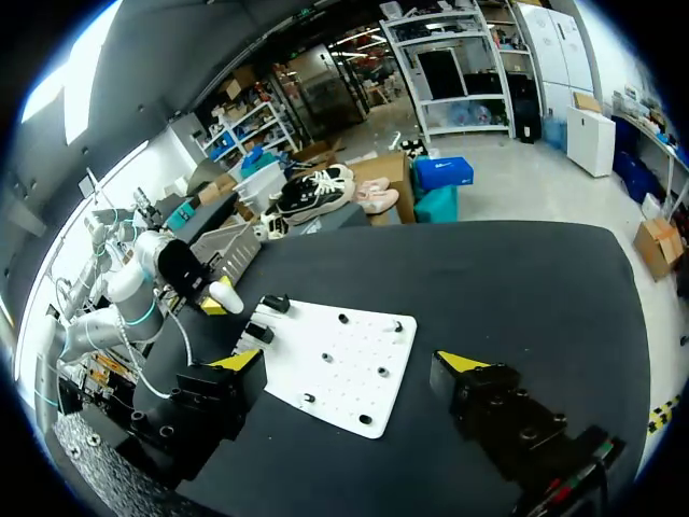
Need depth of the case at (226, 294) from the camera. -> 0.276 m
Give me the depth of the spot at pixel (280, 330). -> 0.355 m
Order the spot at pixel (279, 276) and the board at (356, 350) by distance to the camera: which is closest? -> the board at (356, 350)
What distance separates the spot at pixel (401, 166) from the camera? -> 1.111 m
